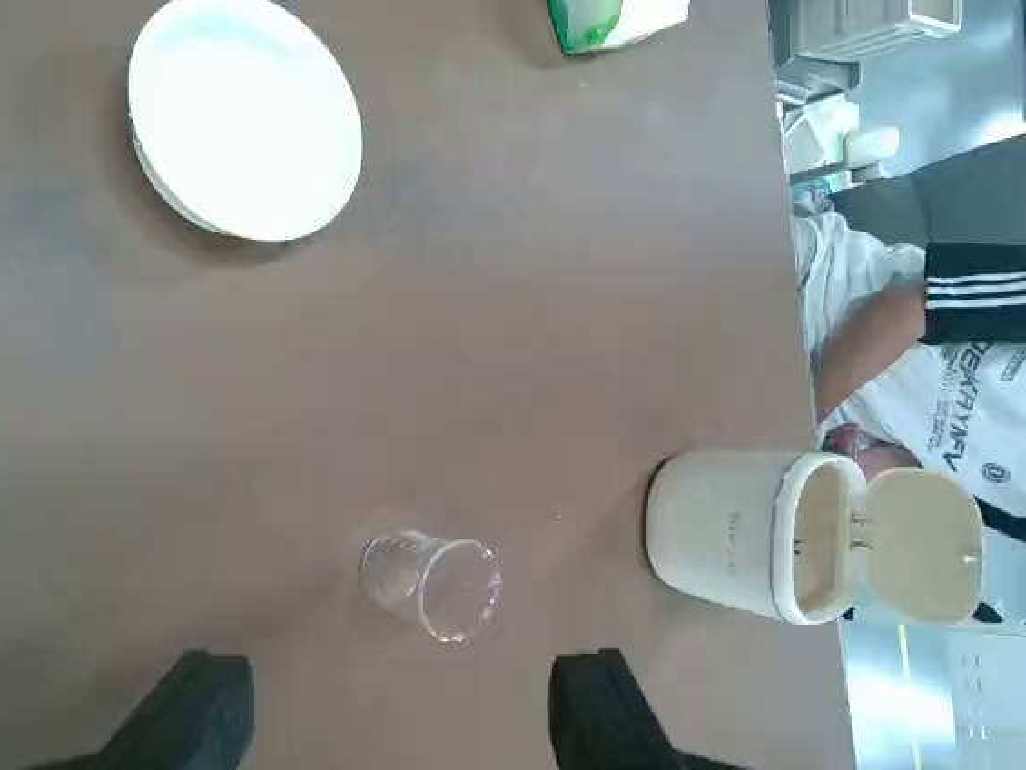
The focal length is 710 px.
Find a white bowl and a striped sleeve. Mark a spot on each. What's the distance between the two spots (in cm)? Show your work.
White bowl: at (249, 140), depth ≈ 37.1 cm
Striped sleeve: at (976, 282), depth ≈ 101.2 cm
Gap in the image plane ≈ 87.4 cm
Depth gap = 101.2 - 37.1 = 64.1 cm
Distance = √(gap in the image plane² + depth gap²) = √(87.4² + 64.1²) = 108.4 cm
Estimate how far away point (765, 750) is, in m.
0.763
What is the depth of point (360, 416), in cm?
43.9
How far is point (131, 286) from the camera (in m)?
0.356
